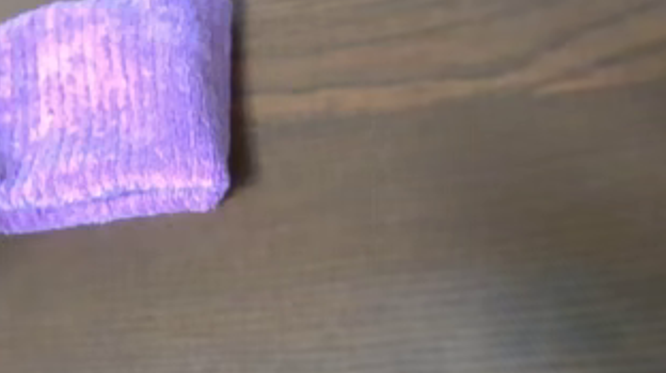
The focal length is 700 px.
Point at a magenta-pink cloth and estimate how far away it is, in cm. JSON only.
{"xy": [73, 135], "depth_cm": 33.8}
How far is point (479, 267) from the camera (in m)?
0.303
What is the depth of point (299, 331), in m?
0.307
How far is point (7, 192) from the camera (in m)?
0.326
